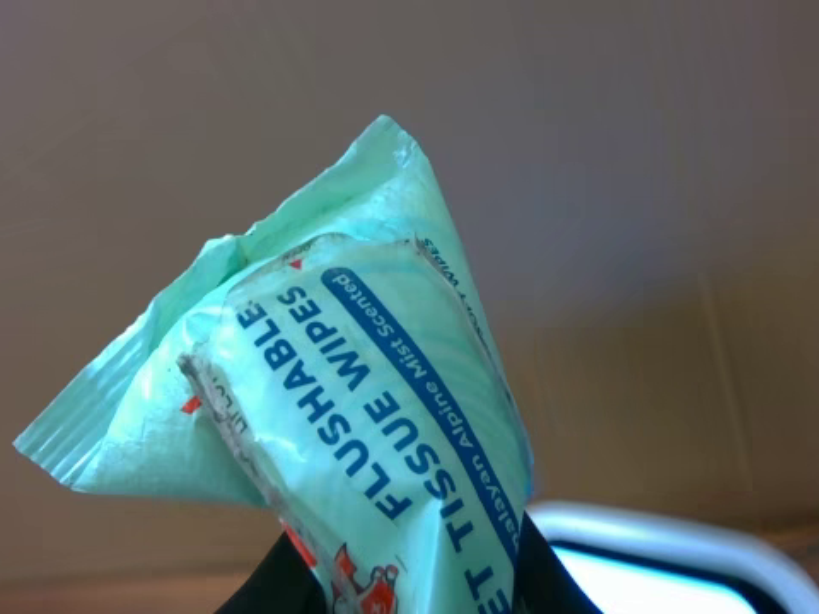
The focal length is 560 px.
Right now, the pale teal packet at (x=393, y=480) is 3.2 centimetres from the gripper tips.
